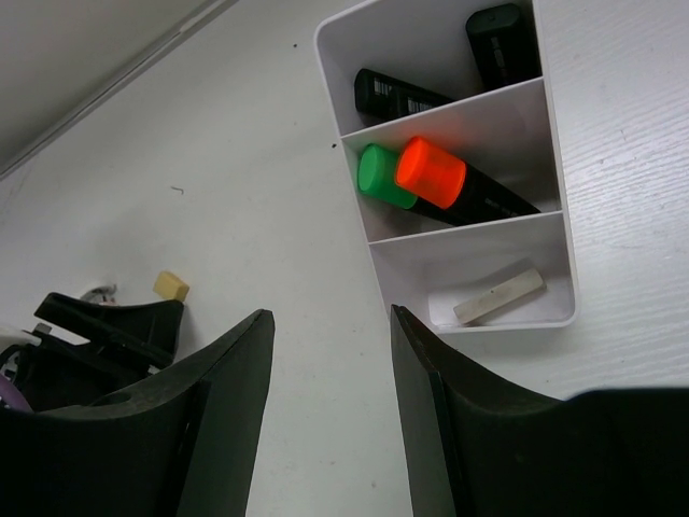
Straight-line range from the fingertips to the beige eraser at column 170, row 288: 30.3 cm.
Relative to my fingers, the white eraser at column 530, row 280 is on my right.
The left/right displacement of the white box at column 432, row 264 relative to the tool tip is 6.3 cm to the right.
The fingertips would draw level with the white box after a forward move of 10.0 cm.
